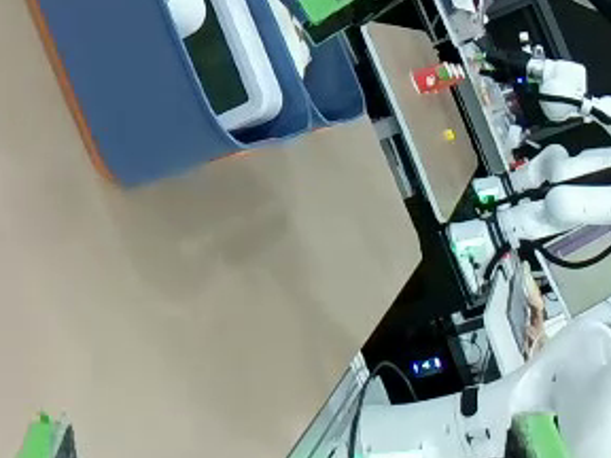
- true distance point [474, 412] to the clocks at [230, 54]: 0.665 m.
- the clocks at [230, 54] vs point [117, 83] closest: Point [117, 83].
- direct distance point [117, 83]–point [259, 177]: 0.277 m.
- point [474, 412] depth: 1.041 m.
